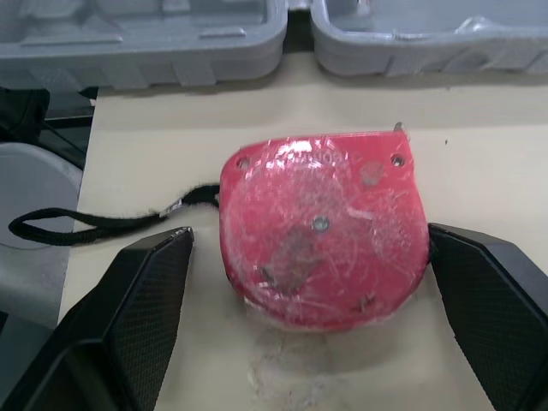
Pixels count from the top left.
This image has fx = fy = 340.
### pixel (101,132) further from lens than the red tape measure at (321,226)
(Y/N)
Y

